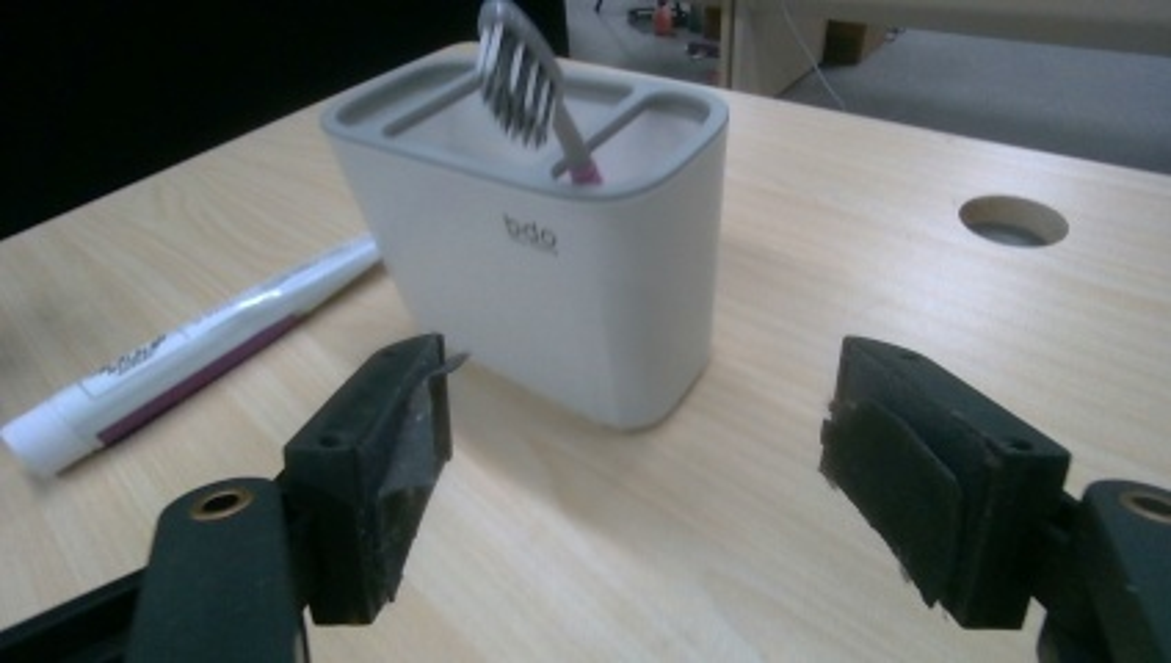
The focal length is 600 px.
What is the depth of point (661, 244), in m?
0.185
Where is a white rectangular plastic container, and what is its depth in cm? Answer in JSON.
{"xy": [553, 269], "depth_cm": 20.0}
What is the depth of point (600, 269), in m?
0.187
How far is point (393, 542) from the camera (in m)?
0.076
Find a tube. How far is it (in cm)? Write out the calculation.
Pixel: (136, 388)
Endpoints: (180, 326), (210, 379)
Size in pixels = √((210 − 180)² + (379 − 326)²) = 61 px
True size ≈ 2.8 cm
Distance = focal length × true size / size in pixels = 600 × 2.8 / 61 = 27.5 cm
